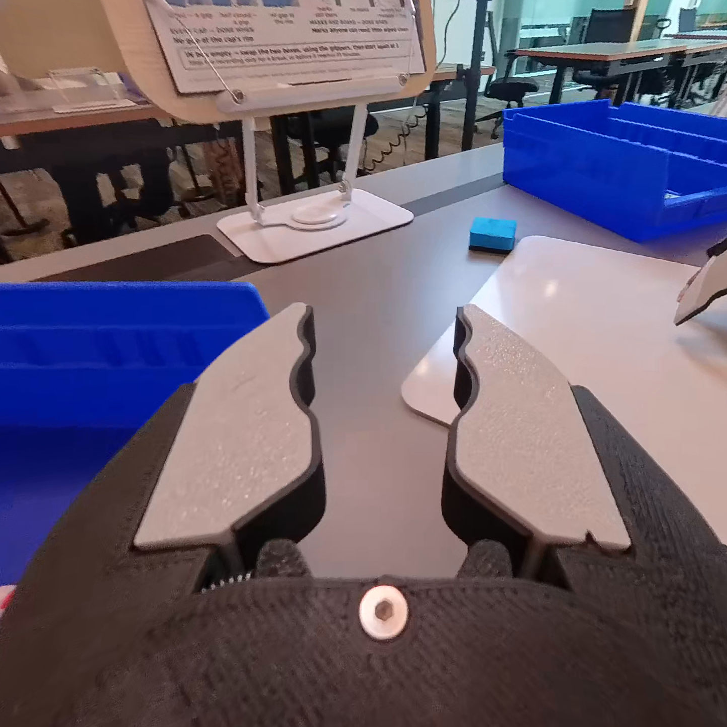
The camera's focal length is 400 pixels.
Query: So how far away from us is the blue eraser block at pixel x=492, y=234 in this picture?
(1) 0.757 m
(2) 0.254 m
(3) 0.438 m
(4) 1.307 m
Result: (3) 0.438 m
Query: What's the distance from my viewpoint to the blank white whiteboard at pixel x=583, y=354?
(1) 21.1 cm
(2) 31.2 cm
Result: (2) 31.2 cm
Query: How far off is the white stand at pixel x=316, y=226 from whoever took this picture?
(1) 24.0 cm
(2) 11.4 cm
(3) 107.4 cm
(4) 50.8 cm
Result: (4) 50.8 cm
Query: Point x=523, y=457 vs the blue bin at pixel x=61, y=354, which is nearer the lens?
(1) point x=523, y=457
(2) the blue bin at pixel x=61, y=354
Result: (1) point x=523, y=457
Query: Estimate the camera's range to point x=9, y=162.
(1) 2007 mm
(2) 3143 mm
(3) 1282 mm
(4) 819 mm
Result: (3) 1282 mm
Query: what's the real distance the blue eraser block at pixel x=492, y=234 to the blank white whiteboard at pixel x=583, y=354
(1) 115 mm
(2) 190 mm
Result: (2) 190 mm
